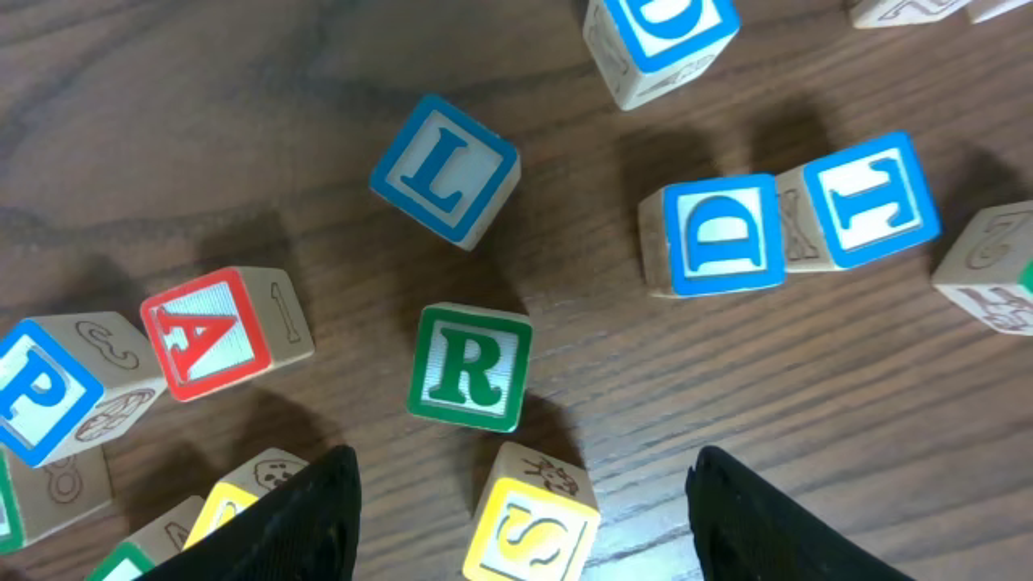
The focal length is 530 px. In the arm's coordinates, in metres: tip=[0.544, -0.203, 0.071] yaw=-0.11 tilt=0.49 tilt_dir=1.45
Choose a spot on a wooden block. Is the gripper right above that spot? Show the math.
Wooden block: pixel (228, 330)
Going straight down, the gripper lands at: (515, 423)
Offset right in the image ≈ -0.077 m
Offset up in the image ≈ 0.023 m
Image right, in the arm's axes = (cos(yaw), sin(yaw)) = (cos(-0.11), sin(-0.11)) = (0.994, -0.110)
Image up, in the arm's axes = (-sin(yaw), cos(yaw)) = (0.110, 0.994)
Move = offset right · image right + offset up · image up = -0.077 · (0.994, -0.110) + 0.023 · (0.110, 0.994) = (-0.074, 0.031) m
New position = tip + move = (0.544, -0.203) + (-0.074, 0.031) = (0.470, -0.172) m
Length of the move = √((-0.074)² + 0.031²) = 0.080 m
Lined up (within 0.02 m)? 0.080 ≥ 0.02, so no
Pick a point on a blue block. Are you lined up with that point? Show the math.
Blue block: pixel (722, 226)
Going straight down, the gripper lands at: (515, 423)
Offset right in the image ≈ 0.054 m
Offset up in the image ≈ 0.052 m
Image right, in the arm's axes = (cos(yaw), sin(yaw)) = (cos(-0.11), sin(-0.11)) = (0.994, -0.110)
Image up, in the arm's axes = (-sin(yaw), cos(yaw)) = (0.110, 0.994)
Move = offset right · image right + offset up · image up = 0.054 · (0.994, -0.110) + 0.052 · (0.110, 0.994) = (0.059, 0.046) m
New position = tip + move = (0.544, -0.203) + (0.059, 0.046) = (0.603, -0.157) m
Length of the move = √(0.059² + 0.046²) = 0.075 m
Lined up (within 0.02 m)? 0.075 ≥ 0.02, so no
